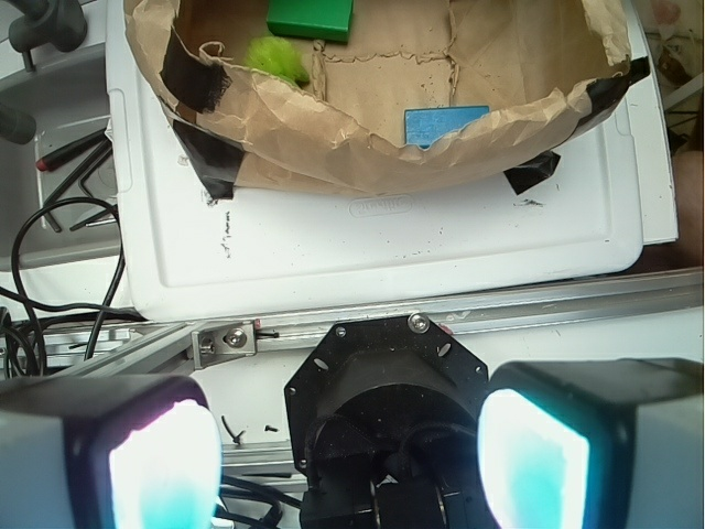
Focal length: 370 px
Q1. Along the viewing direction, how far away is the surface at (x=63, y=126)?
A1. 35.3 cm.

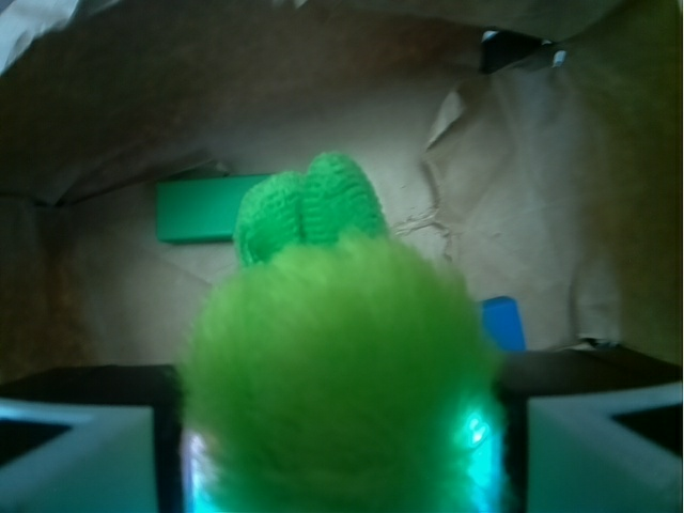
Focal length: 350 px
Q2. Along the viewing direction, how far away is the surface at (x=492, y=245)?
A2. 17.8 cm.

